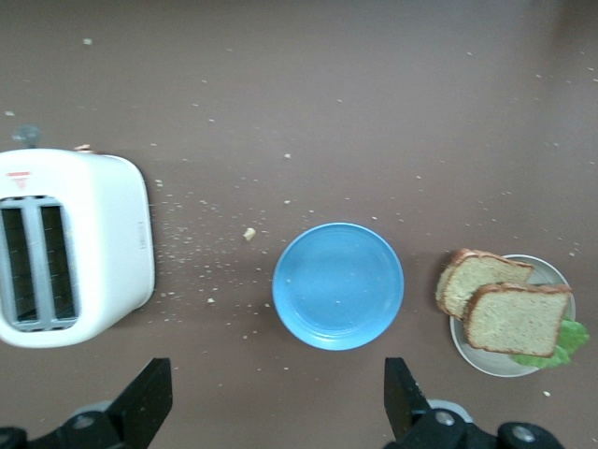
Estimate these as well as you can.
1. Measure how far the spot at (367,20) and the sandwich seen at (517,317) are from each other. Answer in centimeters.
about 48.7cm
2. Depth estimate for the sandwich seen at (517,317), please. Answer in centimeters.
about 52.6cm
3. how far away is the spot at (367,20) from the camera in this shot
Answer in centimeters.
about 52.6cm
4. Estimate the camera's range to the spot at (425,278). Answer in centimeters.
about 57.1cm
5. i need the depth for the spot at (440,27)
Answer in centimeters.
about 53.0cm
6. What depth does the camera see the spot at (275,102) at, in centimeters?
about 53.4cm
